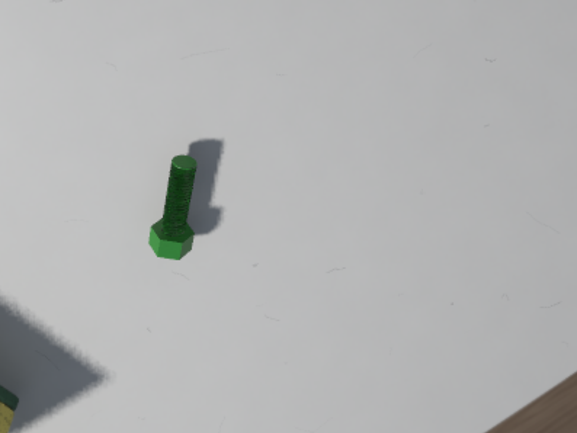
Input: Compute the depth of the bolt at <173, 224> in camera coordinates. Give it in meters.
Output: 0.201m
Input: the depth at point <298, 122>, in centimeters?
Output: 19.4cm
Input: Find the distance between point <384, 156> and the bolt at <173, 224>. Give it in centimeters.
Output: 6.9cm
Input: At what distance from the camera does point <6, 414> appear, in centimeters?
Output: 24.8cm
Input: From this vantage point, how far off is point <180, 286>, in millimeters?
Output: 229mm
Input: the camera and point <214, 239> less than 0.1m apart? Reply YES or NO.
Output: NO
